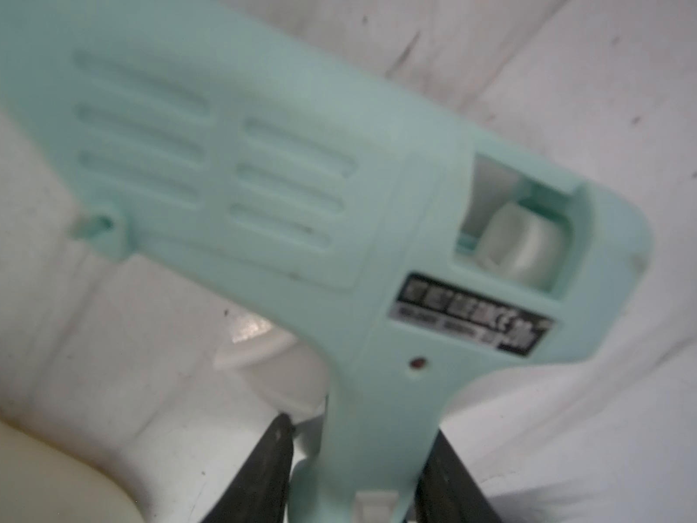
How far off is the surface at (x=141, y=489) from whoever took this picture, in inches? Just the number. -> 4.3
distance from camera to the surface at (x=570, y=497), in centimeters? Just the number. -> 11.5
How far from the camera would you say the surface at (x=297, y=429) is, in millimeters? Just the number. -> 94
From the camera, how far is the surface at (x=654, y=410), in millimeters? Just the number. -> 93
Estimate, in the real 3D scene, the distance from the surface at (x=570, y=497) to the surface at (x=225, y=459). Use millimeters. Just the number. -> 134
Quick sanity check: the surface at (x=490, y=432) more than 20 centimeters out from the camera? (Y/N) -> N.
